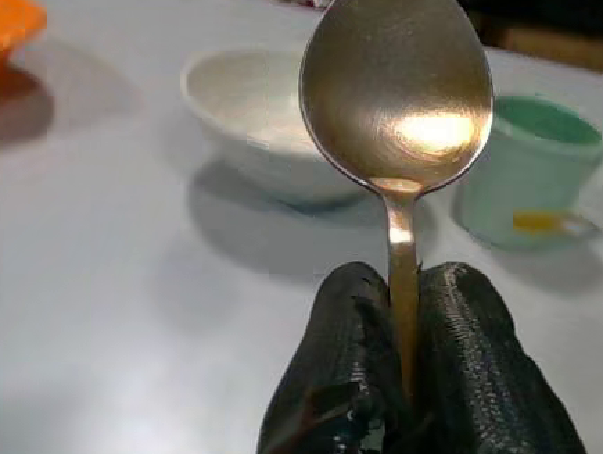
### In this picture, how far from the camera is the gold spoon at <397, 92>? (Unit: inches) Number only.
4.9

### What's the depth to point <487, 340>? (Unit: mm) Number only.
69

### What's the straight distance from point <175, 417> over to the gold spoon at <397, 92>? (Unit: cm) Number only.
17.1

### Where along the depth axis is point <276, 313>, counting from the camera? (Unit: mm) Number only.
288

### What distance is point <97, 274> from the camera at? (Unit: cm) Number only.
29.8

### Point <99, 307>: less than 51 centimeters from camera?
Yes.

